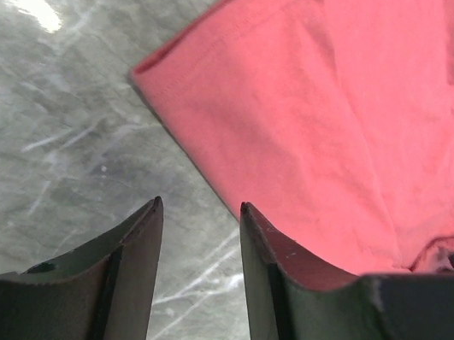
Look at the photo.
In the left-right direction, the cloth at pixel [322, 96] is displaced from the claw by 3.3 in right.
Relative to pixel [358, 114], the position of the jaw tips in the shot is lower.
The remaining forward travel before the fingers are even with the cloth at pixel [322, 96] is 4.6 in.
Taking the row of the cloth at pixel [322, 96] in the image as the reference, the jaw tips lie below it.
